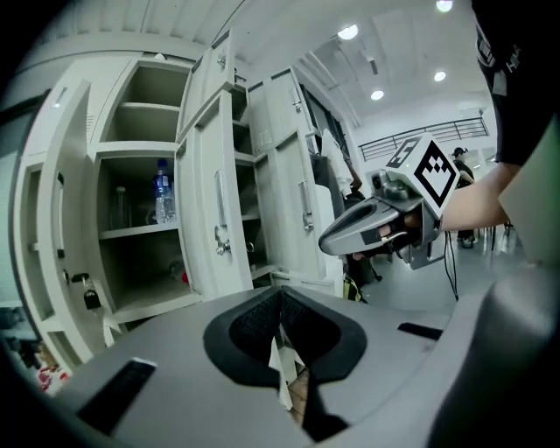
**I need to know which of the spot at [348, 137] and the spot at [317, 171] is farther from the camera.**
Of the spot at [348, 137] and the spot at [317, 171], the one with the larger depth is the spot at [348, 137].

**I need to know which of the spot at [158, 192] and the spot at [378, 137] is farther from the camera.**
Of the spot at [158, 192] and the spot at [378, 137], the one with the larger depth is the spot at [378, 137].

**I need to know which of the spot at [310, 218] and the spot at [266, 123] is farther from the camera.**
Of the spot at [310, 218] and the spot at [266, 123], the one with the larger depth is the spot at [266, 123].

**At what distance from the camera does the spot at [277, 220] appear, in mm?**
The spot at [277, 220] has a depth from the camera of 445 mm.

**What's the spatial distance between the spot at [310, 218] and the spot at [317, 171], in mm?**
Between the spot at [310, 218] and the spot at [317, 171], the distance is 1007 mm.

